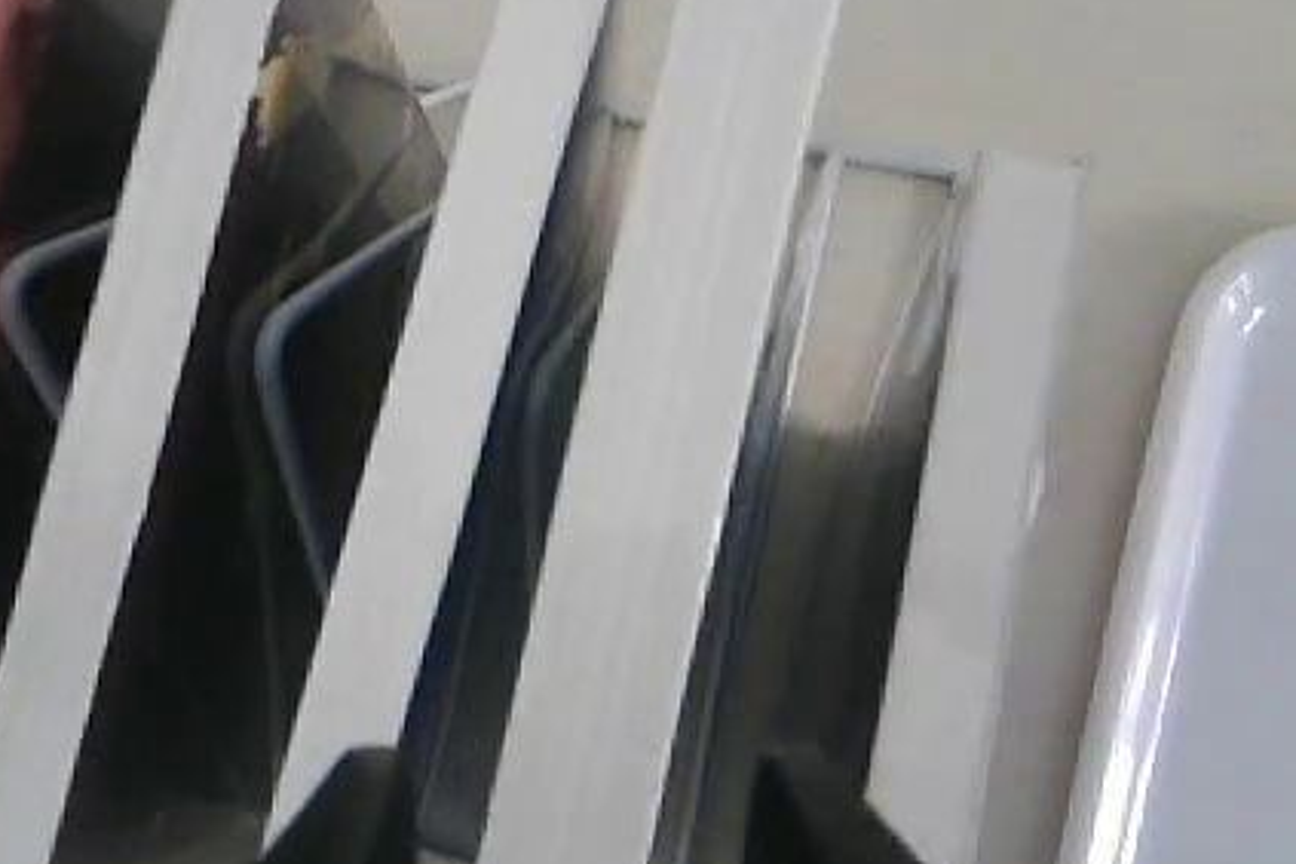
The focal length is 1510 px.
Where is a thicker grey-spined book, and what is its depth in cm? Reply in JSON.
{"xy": [675, 396], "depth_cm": 16.4}
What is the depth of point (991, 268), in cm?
16.9
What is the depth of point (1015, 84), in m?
0.38
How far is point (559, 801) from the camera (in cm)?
15.8
